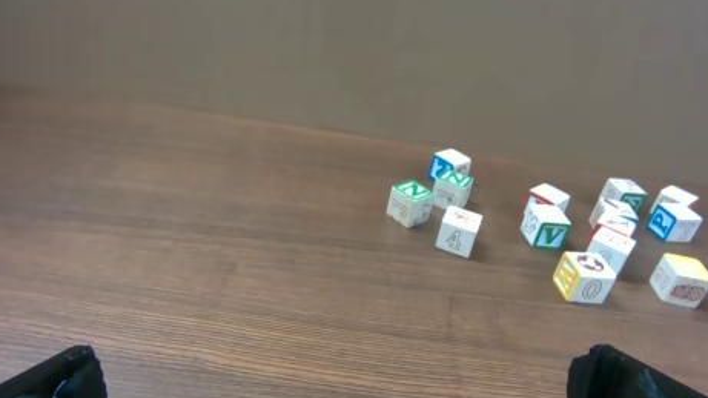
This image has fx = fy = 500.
(1) Looking at this photo, is the surface at 478,0 or the surface at 588,334 farther from where the picture was taken?
A. the surface at 588,334 B. the surface at 478,0
Solution: B. the surface at 478,0
(2) Who is nearer to the camera, the surface at 590,311 or the surface at 275,40?
A. the surface at 590,311 B. the surface at 275,40
Solution: A. the surface at 590,311
(3) At what distance from the camera does the surface at 615,386 appear?
A. 8.7 cm B. 15.0 cm
Solution: A. 8.7 cm
(4) Distance of the surface at 475,29 from the lens?
A. 55.6 cm B. 101.1 cm C. 16.8 cm D. 30.5 cm
Solution: A. 55.6 cm
(5) What depth does the camera see the surface at 114,363 at?
A. 28.5 cm B. 52.6 cm
Solution: A. 28.5 cm
(6) Judging from the image, how far is the surface at 615,386 from the surface at 478,0?
A. 26.1 cm B. 13.0 cm C. 52.3 cm D. 104.7 cm
Solution: C. 52.3 cm
(7) Give the 3D distance separating the surface at 590,311 and the surface at 475,29.
A. 18.6 cm B. 32.5 cm
Solution: B. 32.5 cm
